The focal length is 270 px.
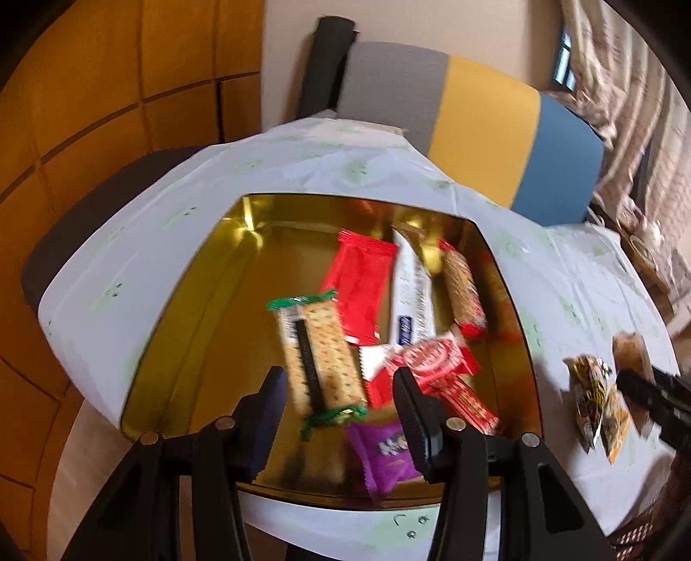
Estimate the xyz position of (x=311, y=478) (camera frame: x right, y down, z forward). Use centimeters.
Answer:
(-1.9, 11.9, 15.0)

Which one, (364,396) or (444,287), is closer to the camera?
(364,396)

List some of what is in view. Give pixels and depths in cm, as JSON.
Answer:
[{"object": "red packet", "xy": [359, 285], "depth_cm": 23.5}, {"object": "white bar", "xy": [410, 294], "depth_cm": 23.9}, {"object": "gold tin", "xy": [182, 302], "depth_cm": 18.6}, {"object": "green-ended cracker packet", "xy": [320, 358], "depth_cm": 18.2}, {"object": "purple packet", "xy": [385, 453], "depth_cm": 13.9}]

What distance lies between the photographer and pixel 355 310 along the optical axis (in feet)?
0.72

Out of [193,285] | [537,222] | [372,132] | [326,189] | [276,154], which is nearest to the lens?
[193,285]

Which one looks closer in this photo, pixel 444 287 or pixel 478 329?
pixel 478 329

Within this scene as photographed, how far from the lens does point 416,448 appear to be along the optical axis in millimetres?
75

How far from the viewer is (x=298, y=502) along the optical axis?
4.00 inches

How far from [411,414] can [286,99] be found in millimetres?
1467

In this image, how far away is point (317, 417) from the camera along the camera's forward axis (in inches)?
6.34

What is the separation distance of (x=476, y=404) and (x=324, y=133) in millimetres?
674

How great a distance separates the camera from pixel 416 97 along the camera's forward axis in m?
0.71

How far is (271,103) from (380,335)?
1420mm

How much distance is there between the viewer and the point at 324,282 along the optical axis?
23.5cm

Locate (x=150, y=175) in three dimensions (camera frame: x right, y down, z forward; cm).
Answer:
(-41.0, -27.4, 42.1)

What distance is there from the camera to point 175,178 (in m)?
0.40

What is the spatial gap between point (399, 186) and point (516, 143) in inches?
28.58

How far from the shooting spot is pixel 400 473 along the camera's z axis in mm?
131
